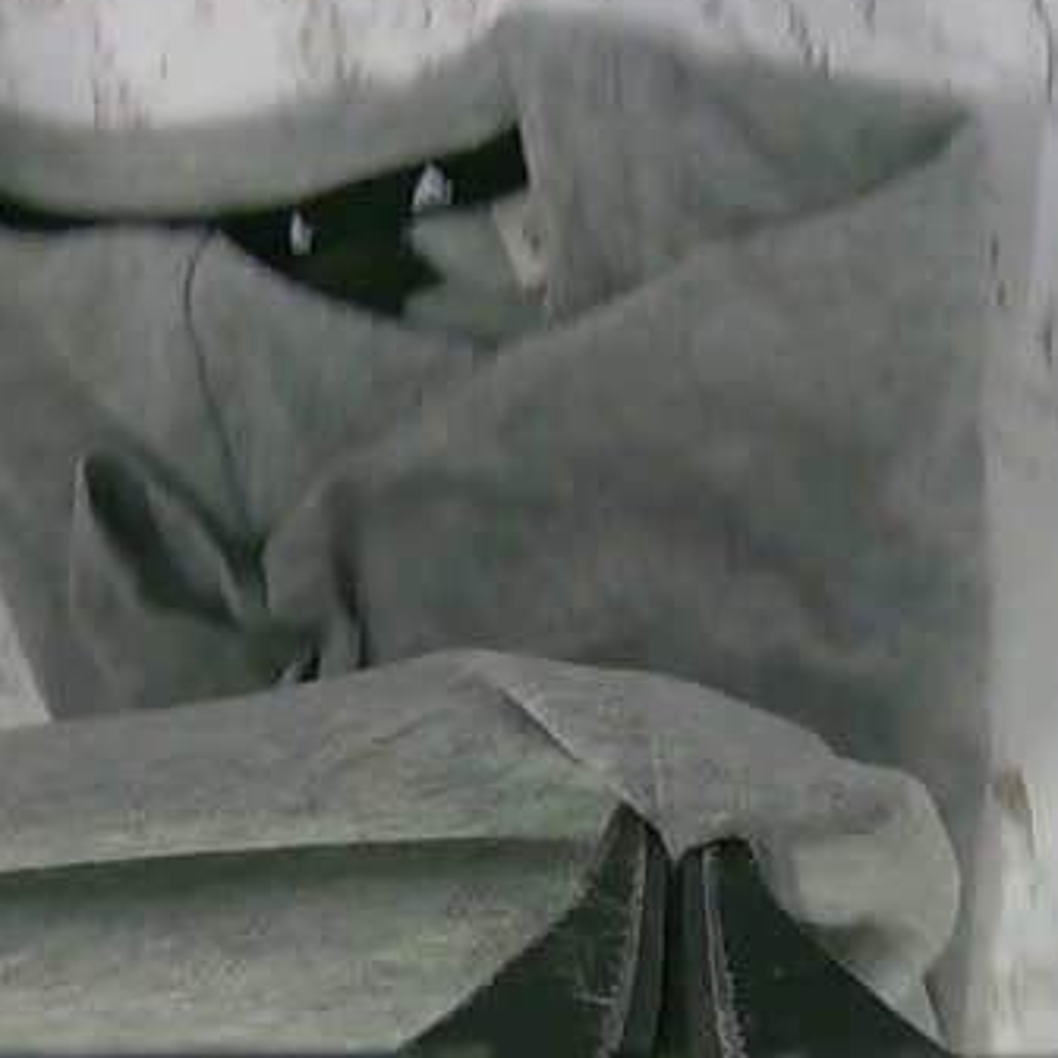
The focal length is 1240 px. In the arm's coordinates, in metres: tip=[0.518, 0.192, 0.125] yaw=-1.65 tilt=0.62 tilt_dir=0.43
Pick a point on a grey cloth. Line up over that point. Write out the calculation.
Grey cloth: at (240, 483)
Spot straight below the gripper: (844, 613)
Gap right in the image ≈ -0.134 m
Gap up in the image ≈ 0.017 m
Image right, in the arm's axes = (cos(yaw), sin(yaw)) = (cos(-1.65), sin(-1.65)) = (-0.079, -0.997)
Image up, in the arm's axes = (-sin(yaw), cos(yaw)) = (0.997, -0.079)
Move = gap right × image right + gap up × image up = -0.134 × (-0.079, -0.997) + 0.017 × (0.997, -0.079) = (0.028, 0.132) m
Goal = tip + move = (0.518, 0.192) + (0.028, 0.132) = (0.546, 0.324) m
Length of the move = √(0.028² + 0.132²) = 0.135 m
Lined up to begin with (within 0.02 m)? 0.135 ≥ 0.02, so no
